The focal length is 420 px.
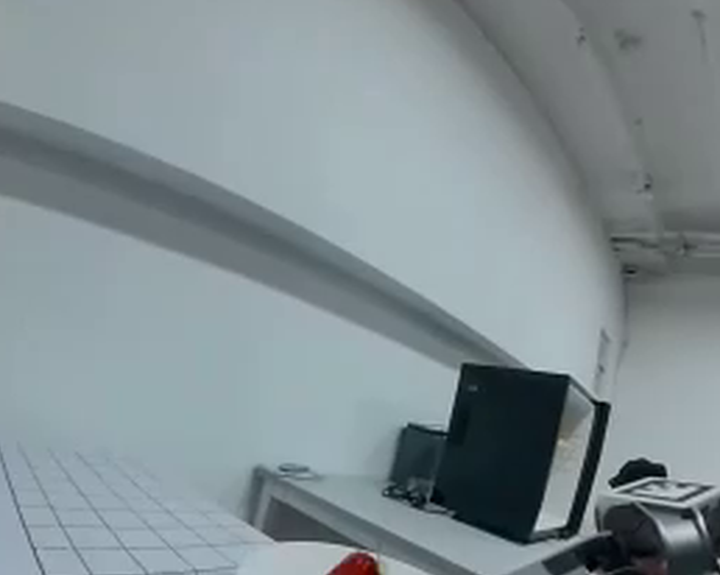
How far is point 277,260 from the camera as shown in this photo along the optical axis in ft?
4.332

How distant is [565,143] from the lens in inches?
123.19

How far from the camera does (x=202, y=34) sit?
104.8cm

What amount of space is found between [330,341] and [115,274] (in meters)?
0.759

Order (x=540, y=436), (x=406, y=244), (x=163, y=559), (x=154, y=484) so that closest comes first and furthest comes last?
(x=163, y=559)
(x=154, y=484)
(x=540, y=436)
(x=406, y=244)

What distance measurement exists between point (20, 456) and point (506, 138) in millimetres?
2501

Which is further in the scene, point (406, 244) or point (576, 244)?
point (576, 244)

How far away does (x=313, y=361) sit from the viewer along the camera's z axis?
1407 millimetres

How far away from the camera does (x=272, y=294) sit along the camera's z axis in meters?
1.294

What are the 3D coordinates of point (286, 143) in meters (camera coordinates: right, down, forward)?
(-0.191, -0.408, 1.213)

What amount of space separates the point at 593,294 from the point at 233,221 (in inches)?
126.39

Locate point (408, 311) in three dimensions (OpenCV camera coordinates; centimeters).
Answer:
(20.0, 9.4, 180.3)

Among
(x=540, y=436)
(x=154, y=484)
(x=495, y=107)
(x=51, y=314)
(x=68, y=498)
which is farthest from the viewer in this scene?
(x=495, y=107)

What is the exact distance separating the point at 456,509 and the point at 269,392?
69.2 centimetres

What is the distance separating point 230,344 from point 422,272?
2.603ft

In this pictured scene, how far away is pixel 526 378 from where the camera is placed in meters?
1.232

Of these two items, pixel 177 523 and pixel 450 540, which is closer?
pixel 177 523

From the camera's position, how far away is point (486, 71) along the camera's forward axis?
2.276 metres

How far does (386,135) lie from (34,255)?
1.193 metres

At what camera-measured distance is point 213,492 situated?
1.080m

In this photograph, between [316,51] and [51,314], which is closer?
[51,314]

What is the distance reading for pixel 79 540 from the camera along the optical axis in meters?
0.343

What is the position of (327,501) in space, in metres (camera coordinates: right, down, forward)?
(-0.066, 0.583, 1.072)
